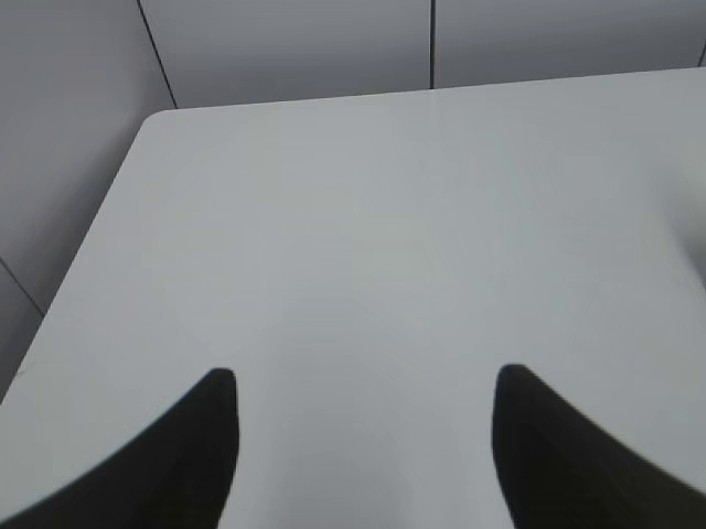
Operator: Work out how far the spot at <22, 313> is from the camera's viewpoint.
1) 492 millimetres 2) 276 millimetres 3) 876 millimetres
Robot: 1)
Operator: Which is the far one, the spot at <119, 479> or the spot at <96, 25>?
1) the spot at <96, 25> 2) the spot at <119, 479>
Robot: 1)
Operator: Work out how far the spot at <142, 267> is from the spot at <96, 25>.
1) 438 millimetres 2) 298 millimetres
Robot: 2)
